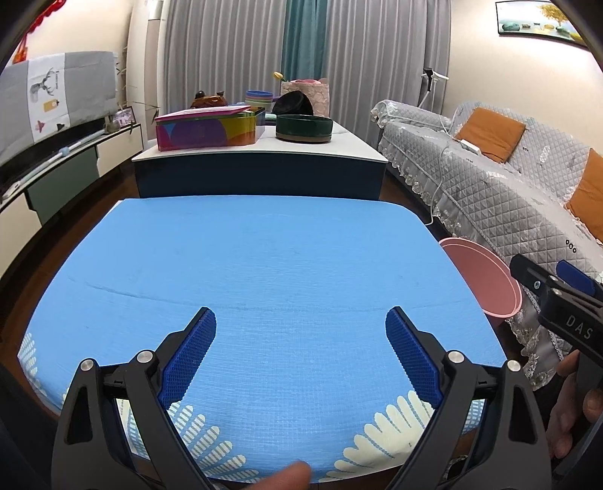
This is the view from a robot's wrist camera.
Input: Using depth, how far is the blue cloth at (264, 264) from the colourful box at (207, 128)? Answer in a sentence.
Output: As the crow flies, the blue cloth at (264, 264) to the colourful box at (207, 128) is 334 mm.
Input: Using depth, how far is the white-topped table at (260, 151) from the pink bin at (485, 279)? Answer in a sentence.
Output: As the crow flies, the white-topped table at (260, 151) to the pink bin at (485, 279) is 626 mm.
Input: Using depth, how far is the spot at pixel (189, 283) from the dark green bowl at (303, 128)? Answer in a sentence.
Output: As the crow flies, the spot at pixel (189, 283) to the dark green bowl at (303, 128) is 410 mm.
